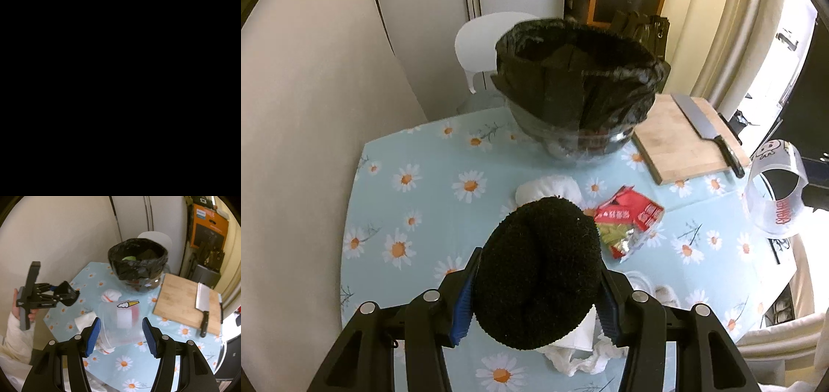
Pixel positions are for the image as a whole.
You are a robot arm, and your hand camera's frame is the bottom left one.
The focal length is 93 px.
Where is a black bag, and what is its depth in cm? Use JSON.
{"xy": [138, 262], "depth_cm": 25.8}
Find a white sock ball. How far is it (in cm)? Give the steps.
Pixel: (110, 295)
Edges: (101, 295), (121, 295)
Size in pixels = 121 - 101 = 20 px
Actual size: about 9.0 cm
Depth = focal length * actual size / size in pixels = 93 * 9.0 / 20 = 41.9 cm
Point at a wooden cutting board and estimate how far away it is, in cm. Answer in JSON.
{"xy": [181, 300], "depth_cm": 34.2}
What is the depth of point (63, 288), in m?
0.239
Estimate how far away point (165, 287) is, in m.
0.397
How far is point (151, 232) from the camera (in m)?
0.795
